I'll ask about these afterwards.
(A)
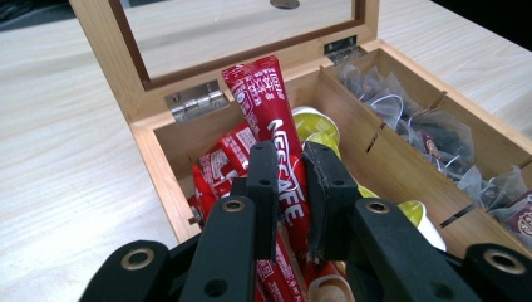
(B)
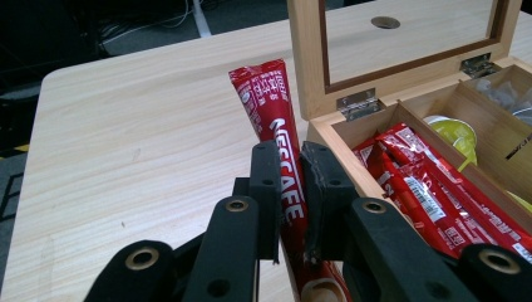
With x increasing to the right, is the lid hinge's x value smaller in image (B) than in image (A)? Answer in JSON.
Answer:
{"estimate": "no"}
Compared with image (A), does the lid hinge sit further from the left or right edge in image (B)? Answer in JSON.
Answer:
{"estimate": "left"}
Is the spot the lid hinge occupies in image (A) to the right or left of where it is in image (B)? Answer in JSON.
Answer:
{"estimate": "left"}
